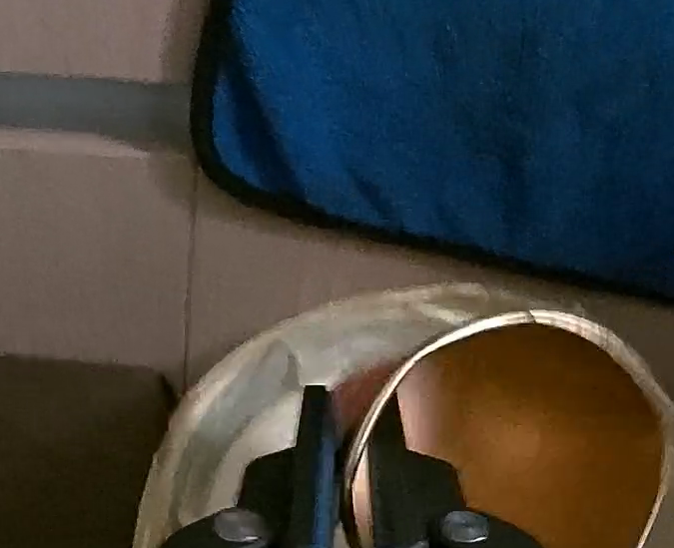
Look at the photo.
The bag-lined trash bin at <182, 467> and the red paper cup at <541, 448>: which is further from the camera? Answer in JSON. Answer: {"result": "bag-lined trash bin"}
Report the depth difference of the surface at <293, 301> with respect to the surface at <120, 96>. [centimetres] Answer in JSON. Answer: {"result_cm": 6.1}
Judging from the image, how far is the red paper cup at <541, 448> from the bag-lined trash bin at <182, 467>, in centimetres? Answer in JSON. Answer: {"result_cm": 13.7}
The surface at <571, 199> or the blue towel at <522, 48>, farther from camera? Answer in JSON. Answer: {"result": "surface at <571, 199>"}
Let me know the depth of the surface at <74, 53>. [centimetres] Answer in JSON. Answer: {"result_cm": 20.5}
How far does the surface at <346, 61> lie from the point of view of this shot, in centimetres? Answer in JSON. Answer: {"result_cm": 21.5}
